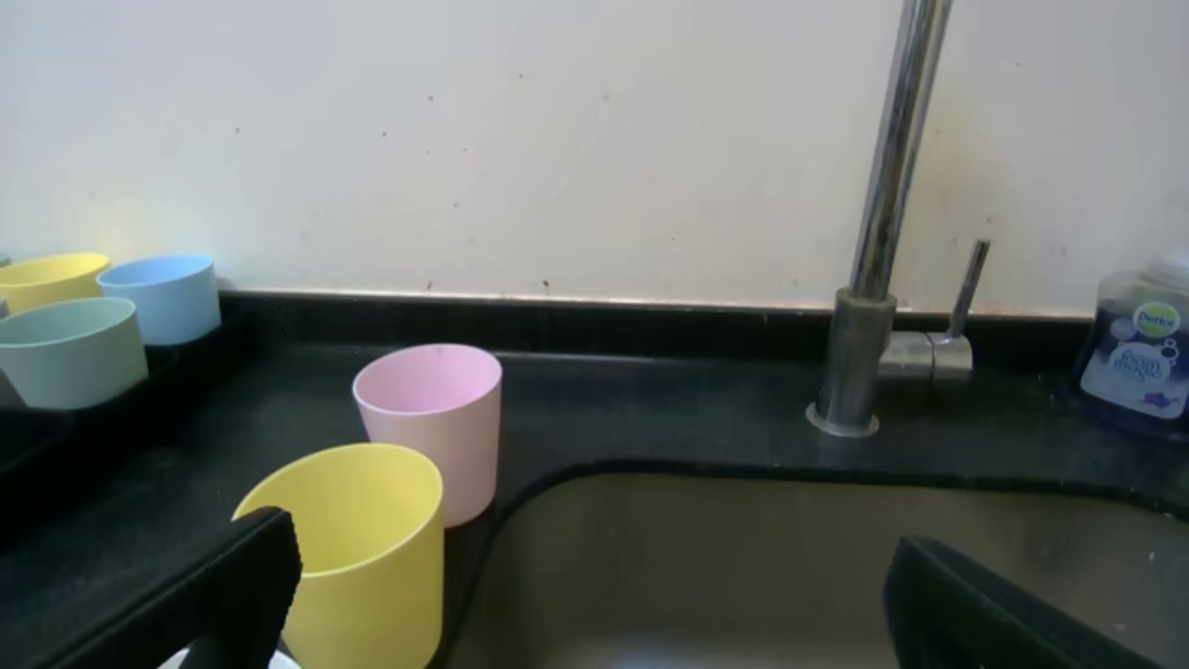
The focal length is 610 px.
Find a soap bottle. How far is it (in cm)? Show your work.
Location: (1134, 365)
Endpoints: (1131, 272), (1131, 430)
Span in pixels = 430 - 272 = 158 px
True span ≈ 11.0 cm
Depth = focal length · true span / span in pixels = 610 · 11.0 / 158 = 42.5 cm
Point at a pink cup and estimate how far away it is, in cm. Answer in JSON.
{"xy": [428, 389], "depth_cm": 34.3}
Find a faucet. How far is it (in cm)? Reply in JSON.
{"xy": [874, 354], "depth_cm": 39.2}
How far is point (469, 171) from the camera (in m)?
0.471
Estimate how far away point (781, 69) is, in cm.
42.3
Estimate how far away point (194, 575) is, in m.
0.076
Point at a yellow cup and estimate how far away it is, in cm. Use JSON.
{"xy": [357, 491], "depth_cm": 26.2}
